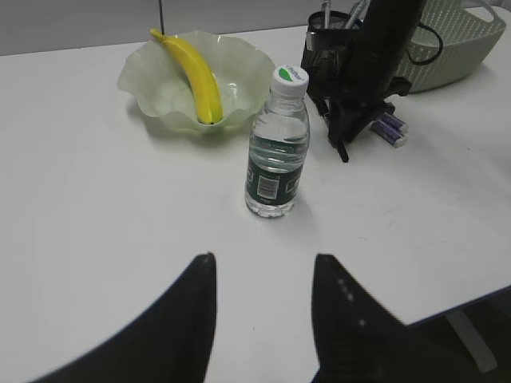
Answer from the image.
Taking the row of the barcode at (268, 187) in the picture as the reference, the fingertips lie below it.
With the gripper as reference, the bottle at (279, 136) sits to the right.
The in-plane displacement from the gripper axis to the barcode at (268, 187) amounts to 0.9 cm right and 7.7 cm down.
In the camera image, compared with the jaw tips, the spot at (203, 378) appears lower.
